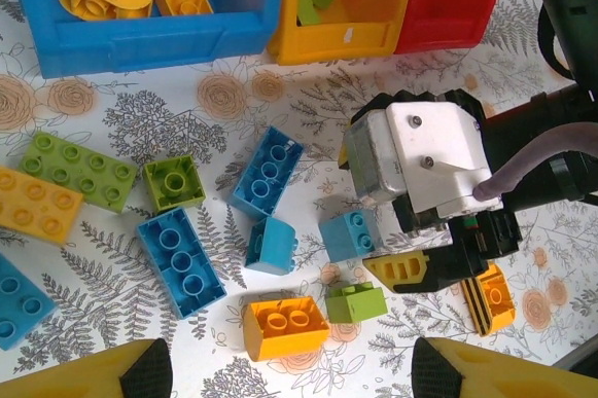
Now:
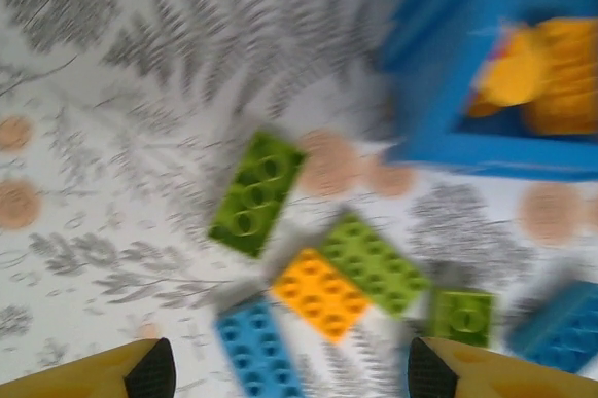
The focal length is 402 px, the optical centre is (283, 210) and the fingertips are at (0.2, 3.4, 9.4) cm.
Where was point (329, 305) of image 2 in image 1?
[41, 212]
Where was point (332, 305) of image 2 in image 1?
[44, 211]
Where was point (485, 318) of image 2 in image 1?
[193, 178]
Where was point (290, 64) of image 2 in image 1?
out of view
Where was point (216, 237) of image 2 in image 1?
out of view
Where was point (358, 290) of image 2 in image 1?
[65, 190]
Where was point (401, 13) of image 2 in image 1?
out of view
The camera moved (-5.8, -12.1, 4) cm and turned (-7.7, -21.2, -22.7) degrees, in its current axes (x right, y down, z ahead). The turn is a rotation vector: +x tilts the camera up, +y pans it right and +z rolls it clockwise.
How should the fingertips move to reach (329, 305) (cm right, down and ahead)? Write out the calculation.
Match in image 1: (41, 212)
Lens distortion: small
Corrected for the turn = (41, 212) rotated by (7.7, 21.2, 22.7) degrees = (233, 105)
Disparity in y = 105 - 305 = -200 px
Pixels from centre = 105 - 210 = -105 px
Depth = (focal length · move down - pixels from centre · move ahead) / disparity = (402 · (-12.1) - (-105) · 4) / (-200) = (-4864.2 - (-420)) / (-200) = -4444.2 / (-200) = 22.2 cm
Right of the camera = (x - centre x) · depth / focal length = (329 - 283) · 22.2 / 402 = 2.5 cm
Down from the camera = (y - centre y) · depth / focal length = (305 - 210) · 22.2 / 402 = 5.2 cm
Offset = (right, down, depth) - fingertips = (2.5, 5.2, 22.2) - (0.2, 3.4, 9.4) = (2.3, 1.8, 12.8) cm
Between the fingers? no
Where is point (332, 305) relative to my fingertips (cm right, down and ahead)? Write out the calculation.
Match in image 1: (44, 211)
Lens distortion: small
Corrected for the turn = (44, 211) rotated by (7.7, 21.2, 22.7) degrees = (235, 105)
Disparity in y = 105 - 305 = -200 px
Pixels from centre = 105 - 210 = -105 px
Depth = (focal length · move down - pixels from centre · move ahead) / disparity = (402 · (-12.1) - (-105) · 4) / (-200) = (-4864.2 - (-420)) / (-200) = -4444.2 / (-200) = 22.2 cm
Right of the camera = (x - centre x) · depth / focal length = (332 - 283) · 22.2 / 402 = 2.7 cm
Down from the camera = (y - centre y) · depth / focal length = (305 - 210) · 22.2 / 402 = 5.2 cm
Offset = (right, down, depth) - fingertips = (2.7, 5.2, 22.2) - (0.2, 3.4, 9.4) = (2.5, 1.8, 12.8) cm
Between the fingers? no
